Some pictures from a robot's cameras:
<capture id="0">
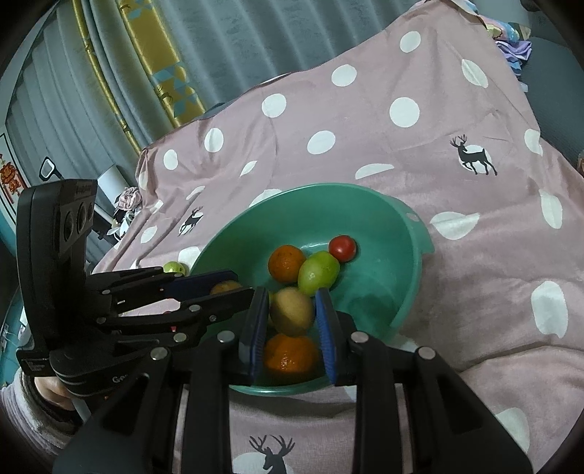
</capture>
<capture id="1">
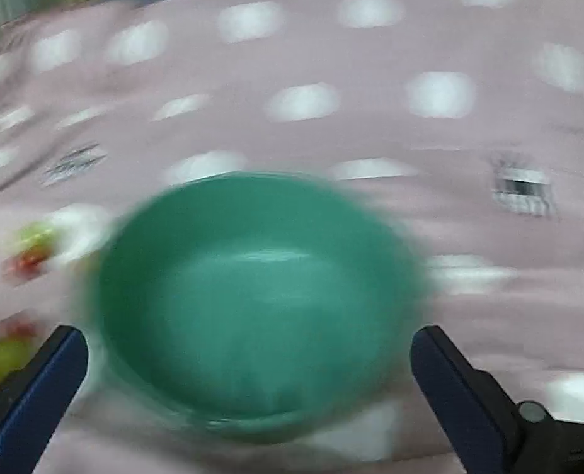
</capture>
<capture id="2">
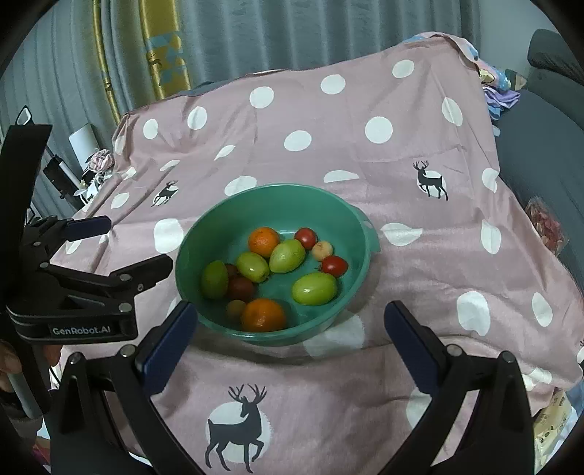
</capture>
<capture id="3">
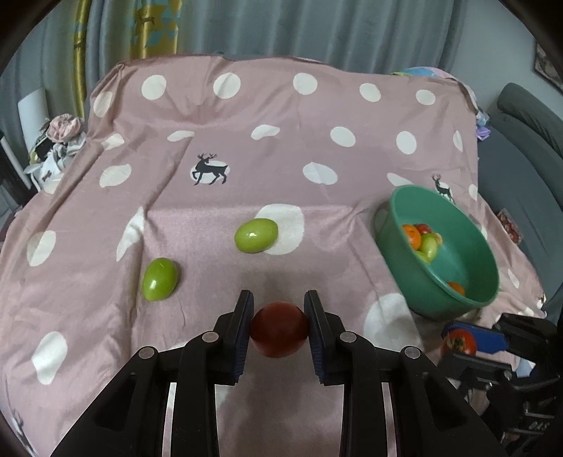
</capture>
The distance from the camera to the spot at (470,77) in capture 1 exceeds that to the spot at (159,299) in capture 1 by 181 mm.
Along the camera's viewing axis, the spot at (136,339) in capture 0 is 82 mm out.
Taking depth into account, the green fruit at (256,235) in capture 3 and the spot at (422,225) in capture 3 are 270 mm apart.
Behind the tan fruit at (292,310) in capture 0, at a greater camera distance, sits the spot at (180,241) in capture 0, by 322 mm.
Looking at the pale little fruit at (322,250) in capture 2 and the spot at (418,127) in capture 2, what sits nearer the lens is the pale little fruit at (322,250) in capture 2.
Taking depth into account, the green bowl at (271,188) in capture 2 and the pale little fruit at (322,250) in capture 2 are 107 mm apart.
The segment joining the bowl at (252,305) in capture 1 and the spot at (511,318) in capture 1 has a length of 221 mm.
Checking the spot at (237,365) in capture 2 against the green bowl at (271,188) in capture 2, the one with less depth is the spot at (237,365) in capture 2.
